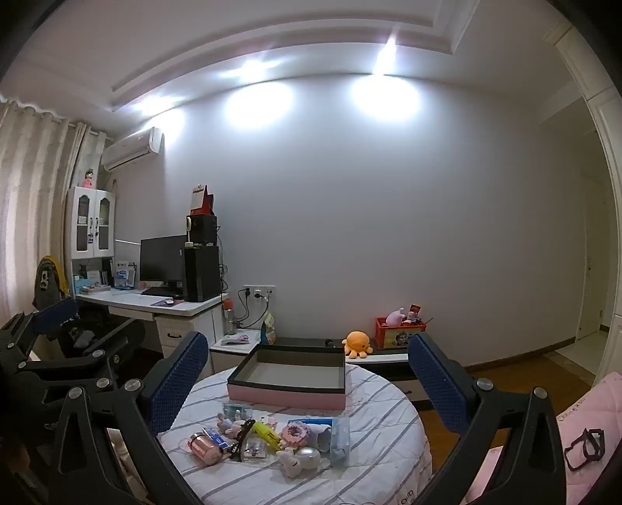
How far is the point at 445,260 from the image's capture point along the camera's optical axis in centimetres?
153.8

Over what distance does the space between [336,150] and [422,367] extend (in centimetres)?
173.2

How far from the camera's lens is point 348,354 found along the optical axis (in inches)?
54.26

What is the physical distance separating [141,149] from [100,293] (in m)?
1.39

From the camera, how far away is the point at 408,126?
1.49 m

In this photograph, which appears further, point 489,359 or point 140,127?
point 140,127

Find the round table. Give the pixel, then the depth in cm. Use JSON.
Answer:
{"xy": [381, 465], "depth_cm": 28.0}

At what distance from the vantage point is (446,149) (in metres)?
1.47

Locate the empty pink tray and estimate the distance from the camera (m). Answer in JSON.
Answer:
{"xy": [287, 400], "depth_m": 0.479}

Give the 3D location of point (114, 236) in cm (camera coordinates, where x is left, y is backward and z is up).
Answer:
(203.6, -193.1, 31.9)

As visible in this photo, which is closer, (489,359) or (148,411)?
(148,411)

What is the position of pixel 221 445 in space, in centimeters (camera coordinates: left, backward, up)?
(14.8, -31.5, -31.3)

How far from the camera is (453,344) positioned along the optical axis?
1563 mm

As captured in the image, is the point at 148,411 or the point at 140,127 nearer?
the point at 148,411

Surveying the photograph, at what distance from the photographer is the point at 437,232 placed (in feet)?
5.02

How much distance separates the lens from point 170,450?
0.951ft

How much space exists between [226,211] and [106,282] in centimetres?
163.0

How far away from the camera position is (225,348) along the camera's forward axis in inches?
55.36

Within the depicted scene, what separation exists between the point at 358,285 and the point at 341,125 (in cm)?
119.3
